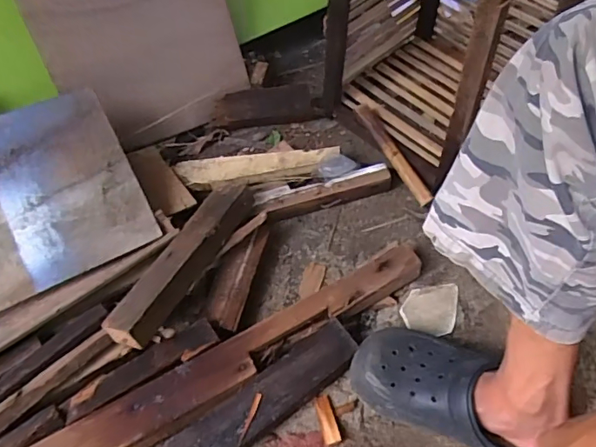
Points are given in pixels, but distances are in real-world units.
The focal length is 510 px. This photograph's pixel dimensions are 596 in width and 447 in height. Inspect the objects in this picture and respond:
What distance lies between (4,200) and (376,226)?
0.56 metres

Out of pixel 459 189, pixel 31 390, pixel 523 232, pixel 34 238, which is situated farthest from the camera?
pixel 34 238

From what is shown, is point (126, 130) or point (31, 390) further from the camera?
point (126, 130)

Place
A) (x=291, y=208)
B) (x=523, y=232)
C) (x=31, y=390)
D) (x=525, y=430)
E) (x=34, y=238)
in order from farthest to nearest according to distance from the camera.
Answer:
1. (x=291, y=208)
2. (x=34, y=238)
3. (x=31, y=390)
4. (x=525, y=430)
5. (x=523, y=232)

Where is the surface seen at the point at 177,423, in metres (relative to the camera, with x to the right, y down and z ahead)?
(-0.149, 0.247, 0.652)

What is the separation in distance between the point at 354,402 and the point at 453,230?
29.6 centimetres

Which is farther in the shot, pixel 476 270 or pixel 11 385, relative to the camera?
pixel 11 385

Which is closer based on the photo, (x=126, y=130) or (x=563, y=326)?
(x=563, y=326)

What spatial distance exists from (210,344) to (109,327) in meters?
0.13

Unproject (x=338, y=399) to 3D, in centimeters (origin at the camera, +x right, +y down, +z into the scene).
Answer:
(5.5, 23.3, 68.8)

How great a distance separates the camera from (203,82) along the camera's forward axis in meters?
0.94

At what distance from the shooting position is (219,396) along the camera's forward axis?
660 mm

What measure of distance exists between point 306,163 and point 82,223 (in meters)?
0.36

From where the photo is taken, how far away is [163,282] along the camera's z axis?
683 mm

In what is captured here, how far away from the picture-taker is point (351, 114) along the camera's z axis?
3.075 feet

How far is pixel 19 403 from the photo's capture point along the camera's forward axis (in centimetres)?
66.6

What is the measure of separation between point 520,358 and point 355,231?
1.145ft

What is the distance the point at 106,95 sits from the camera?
87.7cm

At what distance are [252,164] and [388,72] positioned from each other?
338 mm

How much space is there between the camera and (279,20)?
1507mm

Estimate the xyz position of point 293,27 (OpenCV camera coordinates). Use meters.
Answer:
(-0.009, -0.410, 1.035)

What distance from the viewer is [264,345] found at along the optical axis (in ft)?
2.29

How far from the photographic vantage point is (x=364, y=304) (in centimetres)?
74.3
